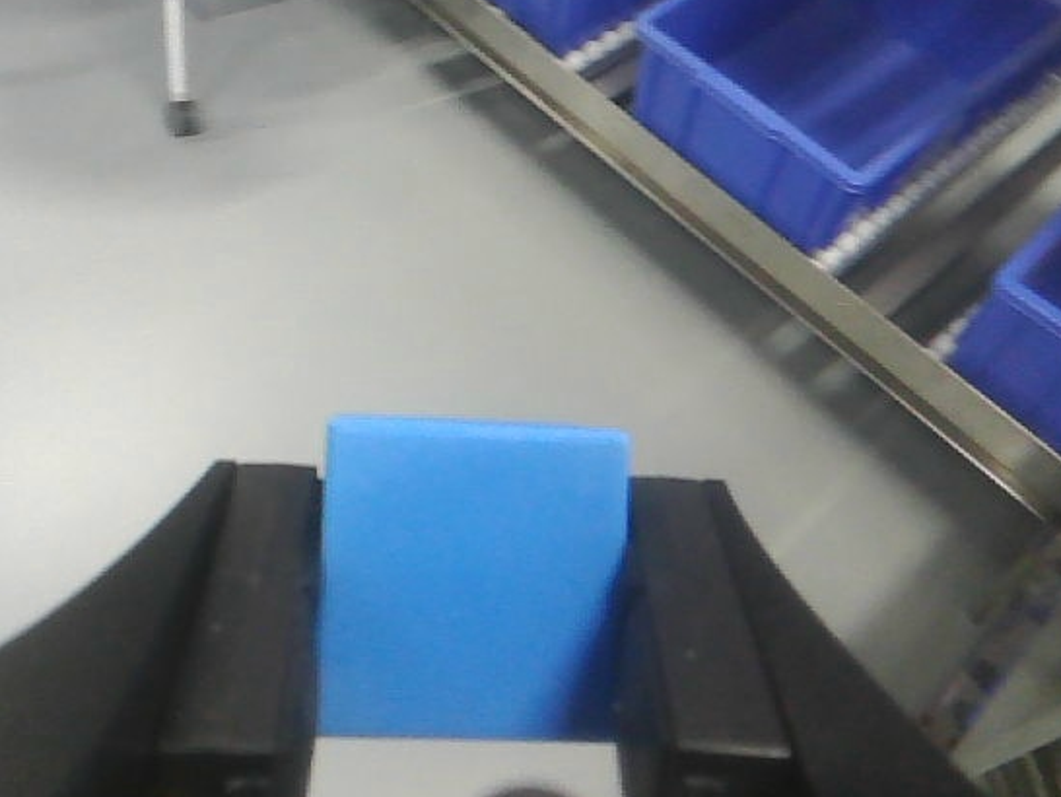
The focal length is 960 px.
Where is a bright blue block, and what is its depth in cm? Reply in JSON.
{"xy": [475, 547], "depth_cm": 10.2}
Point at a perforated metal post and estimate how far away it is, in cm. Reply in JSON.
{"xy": [181, 109], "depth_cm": 146.7}
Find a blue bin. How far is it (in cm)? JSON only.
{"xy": [817, 67], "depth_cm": 199.3}
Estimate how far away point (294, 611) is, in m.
0.091
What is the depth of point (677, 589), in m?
0.093
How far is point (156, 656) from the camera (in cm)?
7.7
